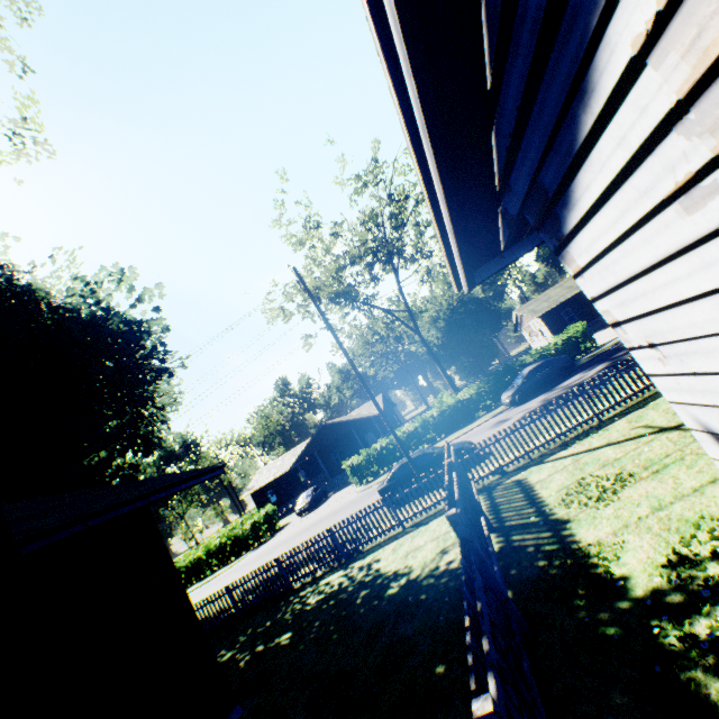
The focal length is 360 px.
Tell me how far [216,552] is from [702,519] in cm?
3534

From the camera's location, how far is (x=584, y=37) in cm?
155

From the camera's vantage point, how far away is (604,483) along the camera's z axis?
7.87m

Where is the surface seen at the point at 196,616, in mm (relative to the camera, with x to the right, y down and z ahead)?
(-2694, 4231, 5926)

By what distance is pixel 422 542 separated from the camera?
10680 mm

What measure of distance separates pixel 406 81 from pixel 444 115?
15.9 inches

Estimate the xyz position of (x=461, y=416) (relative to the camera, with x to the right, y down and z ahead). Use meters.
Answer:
(7.98, 4.45, 28.20)

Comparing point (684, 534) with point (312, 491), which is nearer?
point (684, 534)

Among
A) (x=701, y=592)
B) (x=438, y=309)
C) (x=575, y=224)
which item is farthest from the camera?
(x=438, y=309)

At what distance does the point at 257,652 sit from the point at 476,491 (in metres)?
7.71

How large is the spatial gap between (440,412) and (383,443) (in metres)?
5.30

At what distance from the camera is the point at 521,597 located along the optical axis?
598 centimetres

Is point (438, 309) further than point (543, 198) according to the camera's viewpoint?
Yes

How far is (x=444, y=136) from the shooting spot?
2.56 meters

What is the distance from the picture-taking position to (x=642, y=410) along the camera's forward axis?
10.5m

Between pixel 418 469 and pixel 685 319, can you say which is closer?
pixel 685 319

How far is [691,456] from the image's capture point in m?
6.96

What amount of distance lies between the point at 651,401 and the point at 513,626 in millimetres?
9167

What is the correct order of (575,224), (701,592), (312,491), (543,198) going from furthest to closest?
(312,491) > (701,592) > (543,198) > (575,224)

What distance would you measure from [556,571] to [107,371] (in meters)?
18.0

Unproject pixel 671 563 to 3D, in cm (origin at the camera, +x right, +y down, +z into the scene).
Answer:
(425, 278, 491)

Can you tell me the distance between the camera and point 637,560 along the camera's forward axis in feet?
17.4

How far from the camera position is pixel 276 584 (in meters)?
13.9
